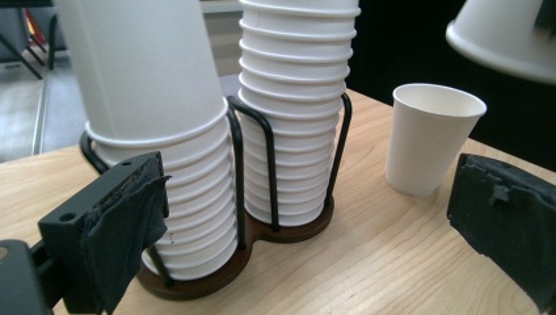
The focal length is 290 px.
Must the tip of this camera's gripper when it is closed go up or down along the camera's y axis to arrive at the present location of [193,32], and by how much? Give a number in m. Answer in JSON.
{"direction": "up", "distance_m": 0.074}

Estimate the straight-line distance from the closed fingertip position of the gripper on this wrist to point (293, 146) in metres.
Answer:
0.111

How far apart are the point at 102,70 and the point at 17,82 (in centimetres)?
328.0

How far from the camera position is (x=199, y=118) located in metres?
0.164

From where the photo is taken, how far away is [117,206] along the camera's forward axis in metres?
0.066

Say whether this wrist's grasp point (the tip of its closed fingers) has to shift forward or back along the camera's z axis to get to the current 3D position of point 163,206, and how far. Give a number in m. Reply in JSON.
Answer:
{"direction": "back", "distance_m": 0.026}

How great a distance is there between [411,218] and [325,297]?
5.30 inches

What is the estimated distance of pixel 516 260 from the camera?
70mm

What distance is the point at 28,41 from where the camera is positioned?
2.710m

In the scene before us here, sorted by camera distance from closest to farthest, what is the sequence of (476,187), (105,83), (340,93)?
(476,187)
(105,83)
(340,93)

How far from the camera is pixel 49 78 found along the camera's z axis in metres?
2.588

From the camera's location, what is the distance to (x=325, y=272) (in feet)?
0.807

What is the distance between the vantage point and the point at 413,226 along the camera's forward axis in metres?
0.291

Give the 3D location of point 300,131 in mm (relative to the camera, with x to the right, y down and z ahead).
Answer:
(18, -20, 217)

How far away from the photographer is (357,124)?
48.2 centimetres

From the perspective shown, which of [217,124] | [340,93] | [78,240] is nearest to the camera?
[78,240]

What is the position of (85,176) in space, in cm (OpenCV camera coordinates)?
(-24.1, 2.4, 35.5)

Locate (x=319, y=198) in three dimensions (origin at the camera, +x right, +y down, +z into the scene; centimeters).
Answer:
(4.0, 3.9, 27.2)

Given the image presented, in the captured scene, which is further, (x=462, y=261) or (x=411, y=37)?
(x=411, y=37)

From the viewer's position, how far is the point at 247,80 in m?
0.216

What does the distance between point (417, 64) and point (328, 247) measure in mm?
1042

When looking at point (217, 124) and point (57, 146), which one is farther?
point (57, 146)

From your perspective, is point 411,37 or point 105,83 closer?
point 105,83

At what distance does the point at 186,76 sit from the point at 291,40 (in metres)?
0.073

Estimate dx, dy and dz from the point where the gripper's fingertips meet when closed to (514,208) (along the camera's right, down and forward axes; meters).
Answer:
(0.048, 0.005, -0.044)

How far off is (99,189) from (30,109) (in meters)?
2.636

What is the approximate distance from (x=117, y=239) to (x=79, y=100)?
262.8 centimetres
